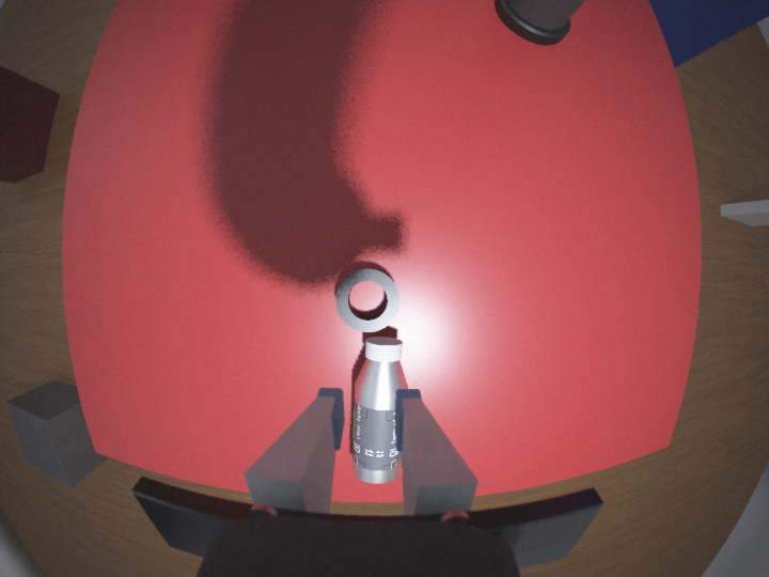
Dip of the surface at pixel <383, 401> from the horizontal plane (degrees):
4
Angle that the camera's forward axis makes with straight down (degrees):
5
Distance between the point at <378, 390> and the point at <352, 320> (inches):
2.4
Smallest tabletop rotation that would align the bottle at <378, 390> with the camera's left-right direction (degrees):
87
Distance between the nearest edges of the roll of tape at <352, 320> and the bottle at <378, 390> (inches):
0.2
